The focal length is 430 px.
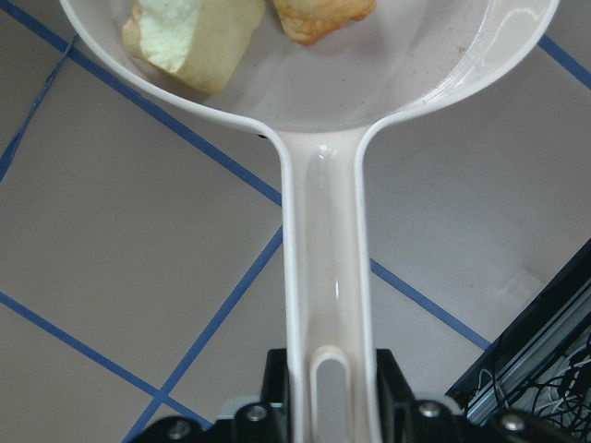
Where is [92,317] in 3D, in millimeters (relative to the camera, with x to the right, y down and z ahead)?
(-210, 97, 442)

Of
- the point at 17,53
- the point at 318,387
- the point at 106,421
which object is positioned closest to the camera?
the point at 318,387

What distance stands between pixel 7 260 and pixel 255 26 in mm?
361

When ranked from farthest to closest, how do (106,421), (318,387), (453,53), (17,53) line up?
(106,421), (17,53), (453,53), (318,387)

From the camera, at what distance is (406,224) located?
405 millimetres

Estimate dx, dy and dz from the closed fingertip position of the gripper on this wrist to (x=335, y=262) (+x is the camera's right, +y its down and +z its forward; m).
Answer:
(0.002, -0.044, -0.007)

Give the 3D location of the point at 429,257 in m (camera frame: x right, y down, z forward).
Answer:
(0.129, 0.033, 0.414)

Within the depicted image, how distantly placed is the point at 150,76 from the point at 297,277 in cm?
13.1

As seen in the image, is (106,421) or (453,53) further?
(106,421)

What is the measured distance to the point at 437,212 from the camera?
402mm

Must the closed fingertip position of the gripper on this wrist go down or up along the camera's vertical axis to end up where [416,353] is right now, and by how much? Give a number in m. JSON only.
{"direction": "down", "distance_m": 0.077}

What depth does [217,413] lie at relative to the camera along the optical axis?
46.6 centimetres

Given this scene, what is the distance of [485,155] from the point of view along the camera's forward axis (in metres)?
0.385

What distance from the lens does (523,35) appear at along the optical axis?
17.5cm

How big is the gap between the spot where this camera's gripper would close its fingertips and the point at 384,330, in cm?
29.0

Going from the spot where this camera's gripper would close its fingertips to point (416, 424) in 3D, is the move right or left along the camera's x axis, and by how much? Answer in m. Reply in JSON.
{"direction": "right", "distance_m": 0.018}

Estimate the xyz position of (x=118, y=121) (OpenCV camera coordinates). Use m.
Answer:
(-0.161, -0.092, 0.388)

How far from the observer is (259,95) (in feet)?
0.743

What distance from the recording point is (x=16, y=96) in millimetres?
385

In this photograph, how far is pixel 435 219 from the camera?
0.403 meters

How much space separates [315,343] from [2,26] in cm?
40.4

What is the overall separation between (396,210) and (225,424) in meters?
0.316

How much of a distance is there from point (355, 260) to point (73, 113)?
0.345 m

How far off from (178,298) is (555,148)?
38.1 centimetres

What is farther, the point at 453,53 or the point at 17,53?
the point at 17,53

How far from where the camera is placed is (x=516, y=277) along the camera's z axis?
0.415 m
